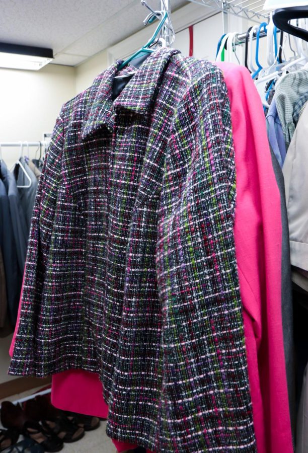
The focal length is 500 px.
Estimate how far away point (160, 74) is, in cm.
92.6
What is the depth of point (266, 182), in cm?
86.2
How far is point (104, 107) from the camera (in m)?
0.975
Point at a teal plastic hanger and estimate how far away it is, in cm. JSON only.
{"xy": [149, 42], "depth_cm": 107.1}
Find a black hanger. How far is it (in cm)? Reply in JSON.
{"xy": [247, 48], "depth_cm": 125.3}
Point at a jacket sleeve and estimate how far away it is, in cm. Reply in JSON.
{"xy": [41, 266], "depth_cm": 107.2}
